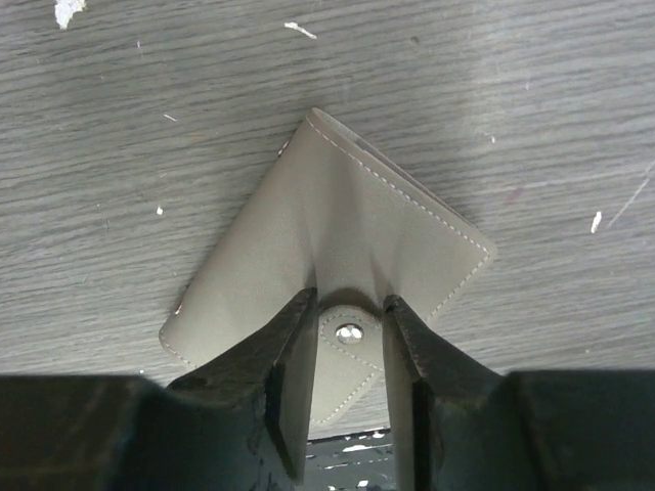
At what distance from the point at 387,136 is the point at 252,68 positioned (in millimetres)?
47

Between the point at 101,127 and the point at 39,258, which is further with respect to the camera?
the point at 39,258

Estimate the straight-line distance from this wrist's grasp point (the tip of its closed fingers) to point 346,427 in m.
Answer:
0.091

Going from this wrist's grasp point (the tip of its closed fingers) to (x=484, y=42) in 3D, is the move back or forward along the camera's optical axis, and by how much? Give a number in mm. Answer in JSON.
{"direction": "back", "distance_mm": 18}

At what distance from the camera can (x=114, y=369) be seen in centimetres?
19.3

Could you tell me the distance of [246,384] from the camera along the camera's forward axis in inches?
2.96

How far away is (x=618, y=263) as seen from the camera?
0.545ft

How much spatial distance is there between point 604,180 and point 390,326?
99 millimetres

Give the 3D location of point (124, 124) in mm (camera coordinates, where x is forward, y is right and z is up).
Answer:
(144, -64, 38)

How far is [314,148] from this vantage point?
133mm

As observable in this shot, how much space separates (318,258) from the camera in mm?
146

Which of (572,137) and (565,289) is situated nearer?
(572,137)

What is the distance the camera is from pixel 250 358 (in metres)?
0.089

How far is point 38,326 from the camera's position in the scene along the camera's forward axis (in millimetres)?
182

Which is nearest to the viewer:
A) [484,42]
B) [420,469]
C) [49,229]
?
[420,469]

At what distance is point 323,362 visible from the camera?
162 millimetres

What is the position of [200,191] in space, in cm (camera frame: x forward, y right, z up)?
(15.4, -4.3, 1.8)

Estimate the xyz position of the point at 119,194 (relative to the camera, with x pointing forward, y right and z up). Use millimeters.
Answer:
(155, -70, 17)

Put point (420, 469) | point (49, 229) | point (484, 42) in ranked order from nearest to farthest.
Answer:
1. point (420, 469)
2. point (484, 42)
3. point (49, 229)

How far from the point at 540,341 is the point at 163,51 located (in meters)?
0.179

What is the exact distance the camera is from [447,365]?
0.083 meters

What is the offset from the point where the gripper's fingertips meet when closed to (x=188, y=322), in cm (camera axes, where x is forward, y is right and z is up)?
(2.2, -6.0, -0.9)

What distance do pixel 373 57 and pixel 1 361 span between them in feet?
0.625

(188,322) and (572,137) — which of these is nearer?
(572,137)

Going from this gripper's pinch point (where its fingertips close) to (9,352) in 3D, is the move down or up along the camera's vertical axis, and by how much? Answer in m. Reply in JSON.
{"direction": "down", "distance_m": 0.024}

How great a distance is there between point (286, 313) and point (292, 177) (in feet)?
0.139
